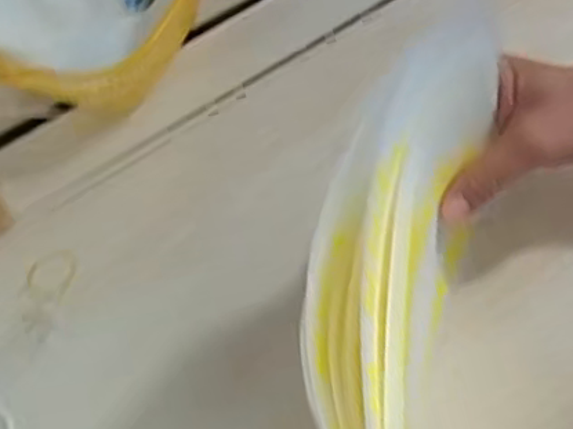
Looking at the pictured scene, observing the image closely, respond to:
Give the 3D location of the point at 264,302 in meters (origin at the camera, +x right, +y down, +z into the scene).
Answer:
(-0.012, 0.053, 0.516)

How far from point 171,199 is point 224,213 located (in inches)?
1.49

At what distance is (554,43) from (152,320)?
34.1 cm

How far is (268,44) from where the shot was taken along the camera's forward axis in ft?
2.041

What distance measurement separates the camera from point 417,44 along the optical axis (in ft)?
1.978

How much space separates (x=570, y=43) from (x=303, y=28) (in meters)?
0.200

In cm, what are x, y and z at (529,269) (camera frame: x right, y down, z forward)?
(14.7, 3.3, 49.4)

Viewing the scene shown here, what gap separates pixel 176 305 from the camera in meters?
0.524

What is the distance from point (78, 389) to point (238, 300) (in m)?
0.104

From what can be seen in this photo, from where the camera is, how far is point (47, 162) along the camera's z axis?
606 mm

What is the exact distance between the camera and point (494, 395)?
18.12 inches

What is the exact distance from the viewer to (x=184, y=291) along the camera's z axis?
529mm

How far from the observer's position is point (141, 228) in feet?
1.835

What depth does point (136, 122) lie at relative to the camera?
0.604 meters

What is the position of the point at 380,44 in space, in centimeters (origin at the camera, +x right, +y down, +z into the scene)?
(7.0, -12.6, 60.7)

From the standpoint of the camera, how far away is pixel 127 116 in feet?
1.997
